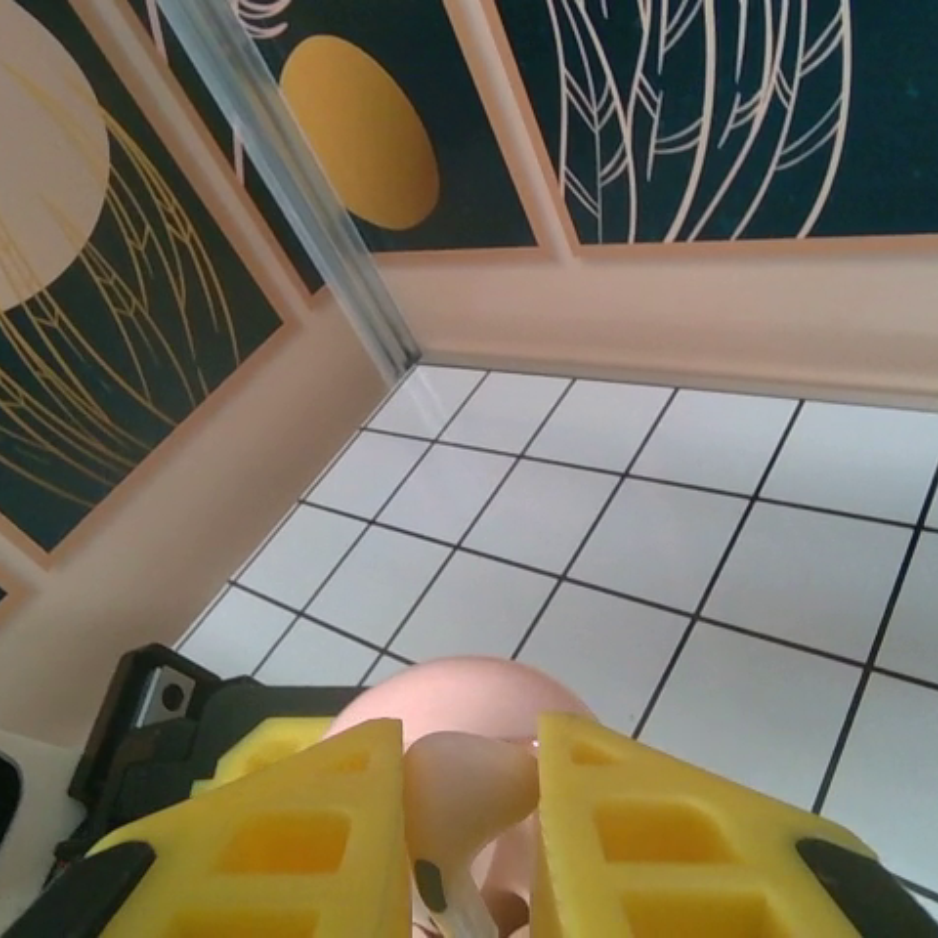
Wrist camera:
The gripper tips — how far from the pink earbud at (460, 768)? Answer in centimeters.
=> About 1 cm.
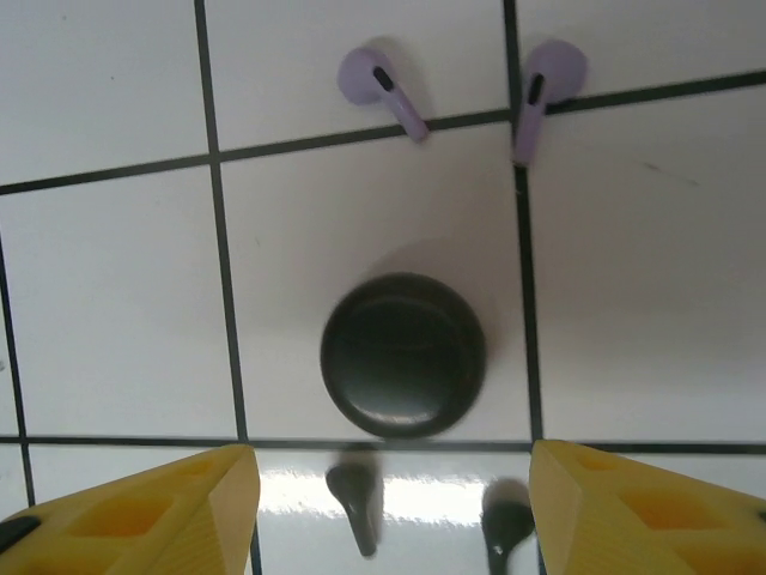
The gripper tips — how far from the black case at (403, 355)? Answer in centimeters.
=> About 5 cm.
